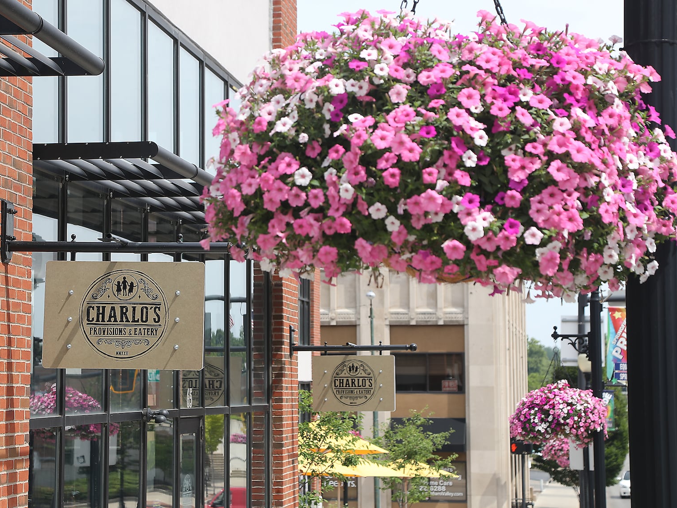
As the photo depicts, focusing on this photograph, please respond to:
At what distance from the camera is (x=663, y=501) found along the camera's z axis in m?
2.96

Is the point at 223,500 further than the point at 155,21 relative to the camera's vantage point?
Yes

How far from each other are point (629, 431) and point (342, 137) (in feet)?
4.43

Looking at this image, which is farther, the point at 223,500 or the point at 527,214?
the point at 223,500

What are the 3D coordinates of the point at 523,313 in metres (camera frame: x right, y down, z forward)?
(11.70, 3.76, 58.85)

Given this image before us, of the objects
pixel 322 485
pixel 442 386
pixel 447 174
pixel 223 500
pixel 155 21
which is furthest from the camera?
pixel 442 386

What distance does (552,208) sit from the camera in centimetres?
278

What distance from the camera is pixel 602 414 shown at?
15.7 meters

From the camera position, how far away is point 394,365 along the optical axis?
16584mm

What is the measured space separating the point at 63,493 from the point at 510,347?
4095 centimetres

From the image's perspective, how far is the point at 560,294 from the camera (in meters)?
3.14

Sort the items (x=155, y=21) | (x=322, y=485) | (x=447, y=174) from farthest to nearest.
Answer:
(x=322, y=485)
(x=155, y=21)
(x=447, y=174)

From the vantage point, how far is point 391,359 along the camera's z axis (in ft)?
54.5

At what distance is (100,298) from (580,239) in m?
5.57

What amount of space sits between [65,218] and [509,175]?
22.8ft

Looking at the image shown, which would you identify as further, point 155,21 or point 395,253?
point 155,21

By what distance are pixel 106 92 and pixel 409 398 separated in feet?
110

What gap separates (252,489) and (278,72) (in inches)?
464

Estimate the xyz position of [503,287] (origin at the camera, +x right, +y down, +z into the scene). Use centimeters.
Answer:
(54, 11, 304)

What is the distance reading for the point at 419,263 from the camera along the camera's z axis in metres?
2.93

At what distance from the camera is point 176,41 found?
11.7 m

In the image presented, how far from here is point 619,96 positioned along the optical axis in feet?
10.3

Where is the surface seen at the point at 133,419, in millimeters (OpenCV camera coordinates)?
(-2272, 1833, 10261)
